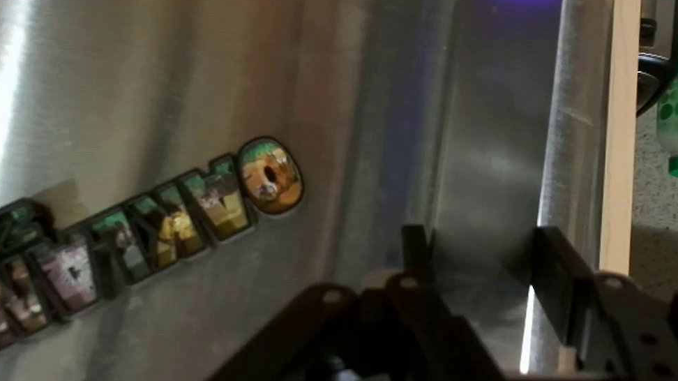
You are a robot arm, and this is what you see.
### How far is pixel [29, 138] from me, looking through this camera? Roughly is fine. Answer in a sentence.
The z-distance from the camera to pixel [29, 138] is 0.22 meters.

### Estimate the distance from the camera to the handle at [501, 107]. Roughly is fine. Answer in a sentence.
The z-distance from the camera to the handle at [501, 107] is 0.18 meters.

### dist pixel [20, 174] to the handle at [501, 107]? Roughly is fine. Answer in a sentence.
The straight-line distance between pixel [20, 174] and the handle at [501, 107] is 0.19 meters.

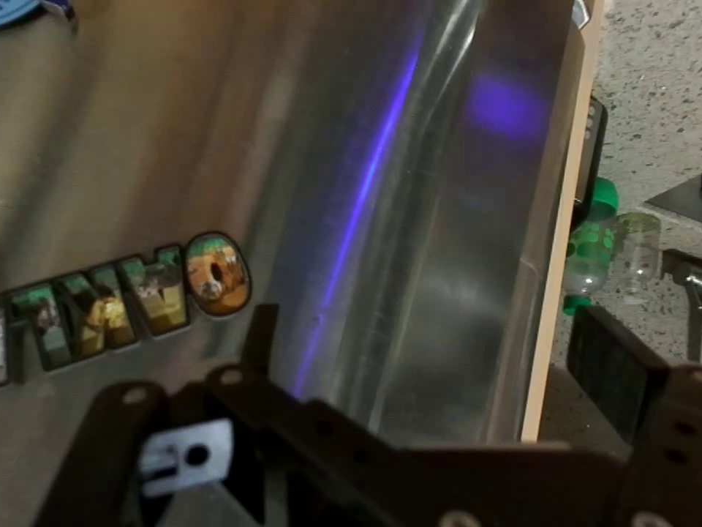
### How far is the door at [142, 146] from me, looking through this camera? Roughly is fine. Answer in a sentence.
The z-distance from the camera to the door at [142, 146] is 0.21 meters.

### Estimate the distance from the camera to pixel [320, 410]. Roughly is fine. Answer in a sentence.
The z-distance from the camera to pixel [320, 410] is 0.10 meters.

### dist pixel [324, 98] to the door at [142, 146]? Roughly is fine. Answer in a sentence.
The straight-line distance between pixel [324, 98] and the door at [142, 146] is 0.08 meters.

